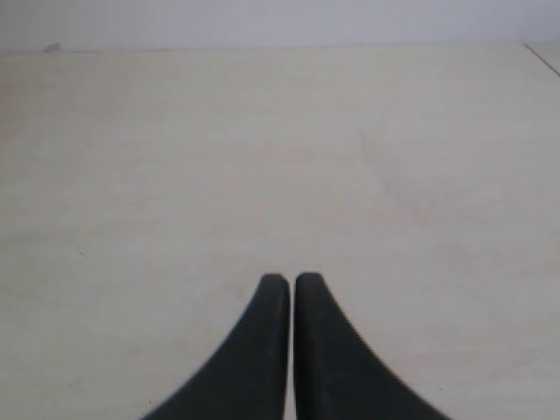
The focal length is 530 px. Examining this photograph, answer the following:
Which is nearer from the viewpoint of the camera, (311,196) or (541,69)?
(311,196)

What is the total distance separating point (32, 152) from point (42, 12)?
0.238m

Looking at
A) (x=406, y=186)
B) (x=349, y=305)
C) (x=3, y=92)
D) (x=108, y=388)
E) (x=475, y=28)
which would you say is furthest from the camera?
(x=475, y=28)

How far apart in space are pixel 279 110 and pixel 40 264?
26.7 cm

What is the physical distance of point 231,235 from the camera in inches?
15.07

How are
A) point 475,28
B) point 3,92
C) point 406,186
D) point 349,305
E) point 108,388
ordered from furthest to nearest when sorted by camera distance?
point 475,28
point 3,92
point 406,186
point 349,305
point 108,388

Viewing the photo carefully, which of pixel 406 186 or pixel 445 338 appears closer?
pixel 445 338

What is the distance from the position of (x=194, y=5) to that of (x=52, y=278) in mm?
390

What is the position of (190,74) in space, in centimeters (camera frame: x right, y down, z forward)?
(-10.2, -15.4, 59.9)

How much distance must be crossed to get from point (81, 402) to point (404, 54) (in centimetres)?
52.5

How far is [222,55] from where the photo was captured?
64.4cm

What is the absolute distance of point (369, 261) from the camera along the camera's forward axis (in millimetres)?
360

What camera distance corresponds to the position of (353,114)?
522 mm

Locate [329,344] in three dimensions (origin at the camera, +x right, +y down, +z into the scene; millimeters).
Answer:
(8, 21, 87)

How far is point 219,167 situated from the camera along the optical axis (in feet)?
1.480

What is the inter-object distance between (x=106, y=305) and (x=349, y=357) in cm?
28.0

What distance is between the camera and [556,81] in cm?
57.8

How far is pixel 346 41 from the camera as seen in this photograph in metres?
0.655

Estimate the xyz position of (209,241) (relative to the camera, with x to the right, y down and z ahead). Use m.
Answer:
(-0.050, 0.022, 0.378)

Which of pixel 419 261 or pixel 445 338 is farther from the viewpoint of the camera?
pixel 419 261

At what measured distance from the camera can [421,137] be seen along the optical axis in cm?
48.7

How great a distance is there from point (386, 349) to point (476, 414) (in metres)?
0.055

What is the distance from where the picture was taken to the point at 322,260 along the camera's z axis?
0.362 metres
